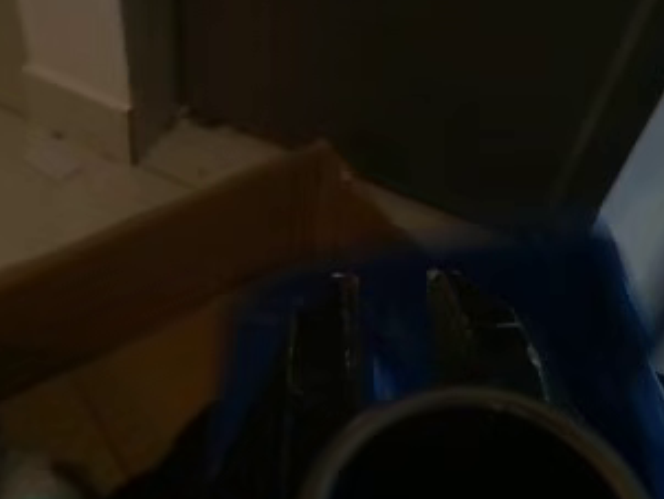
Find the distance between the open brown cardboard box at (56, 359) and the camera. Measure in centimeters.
Somewhere near 85.5 cm.

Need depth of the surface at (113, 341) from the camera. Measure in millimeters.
The depth is 882 mm.

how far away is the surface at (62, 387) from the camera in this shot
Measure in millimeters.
Roughly 863 mm from the viewpoint.

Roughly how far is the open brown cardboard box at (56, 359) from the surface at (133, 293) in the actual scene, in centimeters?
Around 9.8 cm, point to point.

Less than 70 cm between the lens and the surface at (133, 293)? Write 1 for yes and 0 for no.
0

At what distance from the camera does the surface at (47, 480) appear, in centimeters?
It's about 76.3 cm away.

